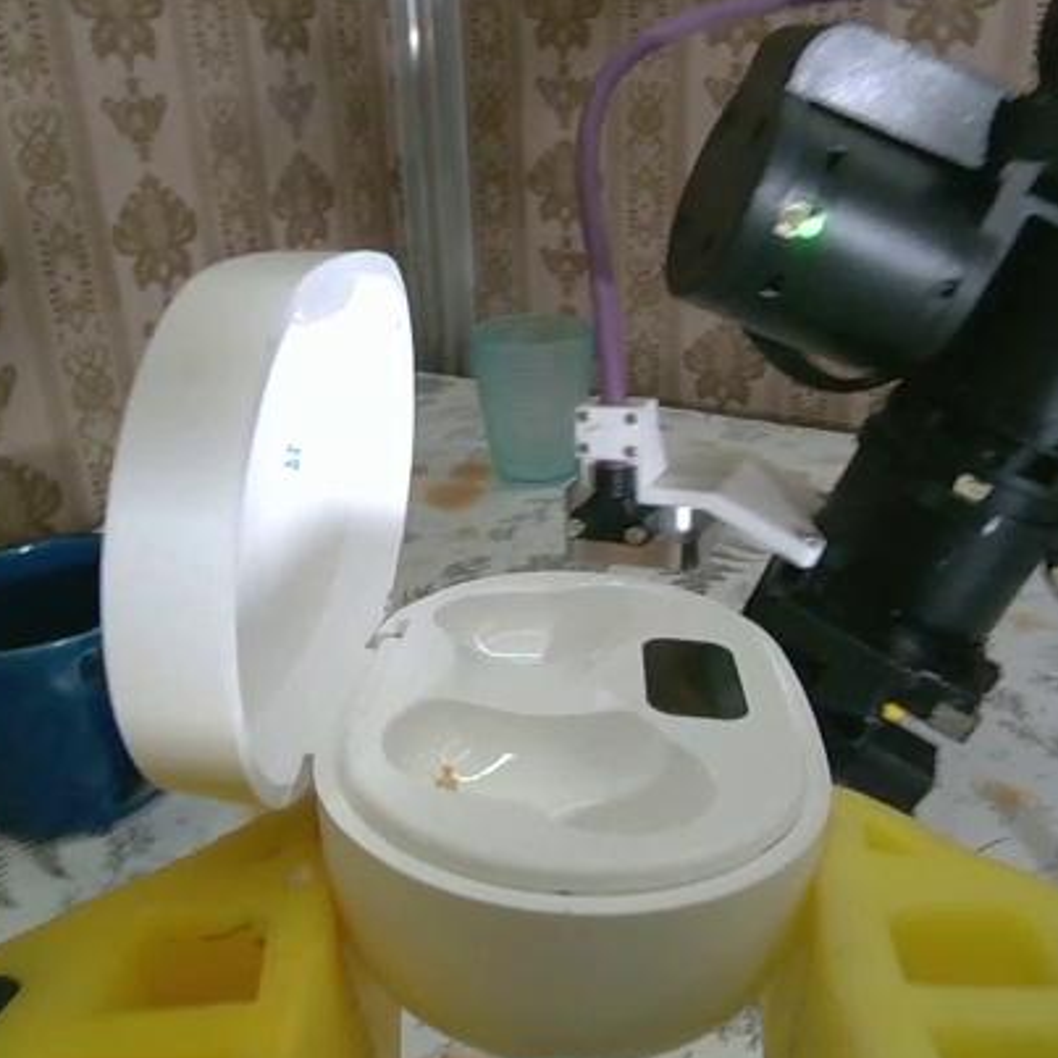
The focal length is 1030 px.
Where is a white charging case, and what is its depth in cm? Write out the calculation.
Position in the image: (584, 838)
Endpoints: (134, 385), (749, 995)
Size in the image = sqrt((749 - 134)^2 + (995 - 385)^2) = 866 px
Physical size: about 5.8 cm
Depth = focal length * physical size / size in the image = 1030 * 5.8 / 866 = 6.9 cm
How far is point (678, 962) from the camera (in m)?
0.064
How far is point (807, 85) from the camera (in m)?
0.217
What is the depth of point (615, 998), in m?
0.065
